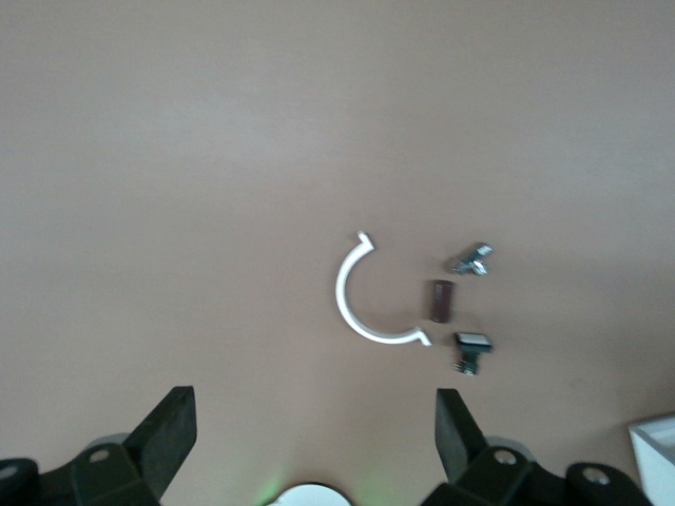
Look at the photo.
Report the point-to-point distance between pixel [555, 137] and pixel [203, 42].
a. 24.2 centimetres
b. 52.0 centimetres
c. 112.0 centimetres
b
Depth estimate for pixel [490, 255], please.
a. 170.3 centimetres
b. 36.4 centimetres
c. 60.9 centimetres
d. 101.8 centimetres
c
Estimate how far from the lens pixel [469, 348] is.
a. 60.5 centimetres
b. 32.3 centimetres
a
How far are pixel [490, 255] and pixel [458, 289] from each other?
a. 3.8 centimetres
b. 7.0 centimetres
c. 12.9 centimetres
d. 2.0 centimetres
b
